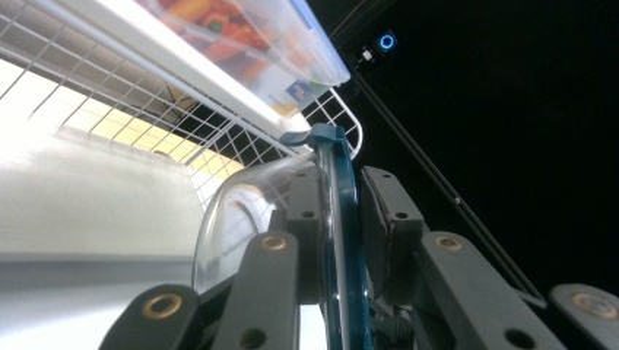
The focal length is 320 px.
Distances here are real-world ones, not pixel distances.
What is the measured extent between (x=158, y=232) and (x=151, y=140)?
16.8 centimetres

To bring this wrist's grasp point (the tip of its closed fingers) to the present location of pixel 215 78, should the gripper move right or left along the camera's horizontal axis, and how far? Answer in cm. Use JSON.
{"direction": "left", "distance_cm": 6.6}

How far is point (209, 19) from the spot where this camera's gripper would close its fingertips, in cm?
11.8

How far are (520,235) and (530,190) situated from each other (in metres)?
0.155

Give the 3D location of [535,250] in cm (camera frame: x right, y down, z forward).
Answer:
(73.1, 24.3, 102.0)

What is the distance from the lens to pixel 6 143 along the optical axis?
0.855 feet

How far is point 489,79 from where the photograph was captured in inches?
45.60

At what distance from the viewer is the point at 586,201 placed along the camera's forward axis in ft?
3.208

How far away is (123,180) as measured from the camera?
0.344 m

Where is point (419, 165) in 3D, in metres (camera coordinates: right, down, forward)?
(0.425, -0.038, 1.224)

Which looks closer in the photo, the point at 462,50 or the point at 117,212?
the point at 117,212

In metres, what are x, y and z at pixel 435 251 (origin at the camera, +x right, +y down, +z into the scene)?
(0.027, 0.016, 0.067)

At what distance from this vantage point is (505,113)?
111.8cm

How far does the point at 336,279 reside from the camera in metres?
0.088

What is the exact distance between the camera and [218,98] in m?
0.197

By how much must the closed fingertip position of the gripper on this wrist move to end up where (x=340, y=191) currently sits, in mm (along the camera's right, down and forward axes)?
(0, -2, -15)

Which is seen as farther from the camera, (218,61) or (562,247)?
(562,247)

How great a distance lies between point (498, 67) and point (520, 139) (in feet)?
0.914

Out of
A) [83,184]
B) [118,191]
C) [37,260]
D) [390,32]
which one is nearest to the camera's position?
[37,260]

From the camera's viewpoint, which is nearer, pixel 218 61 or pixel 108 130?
pixel 218 61

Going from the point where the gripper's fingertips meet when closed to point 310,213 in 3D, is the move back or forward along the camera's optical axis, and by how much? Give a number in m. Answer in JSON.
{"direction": "back", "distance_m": 0.032}

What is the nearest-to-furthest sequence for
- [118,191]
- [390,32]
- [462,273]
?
[462,273], [118,191], [390,32]

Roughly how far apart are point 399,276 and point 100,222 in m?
0.301

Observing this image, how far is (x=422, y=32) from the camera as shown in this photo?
130.6 centimetres

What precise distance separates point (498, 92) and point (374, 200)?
1282mm

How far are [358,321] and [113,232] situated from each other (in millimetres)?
285

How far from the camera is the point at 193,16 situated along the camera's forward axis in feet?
0.521
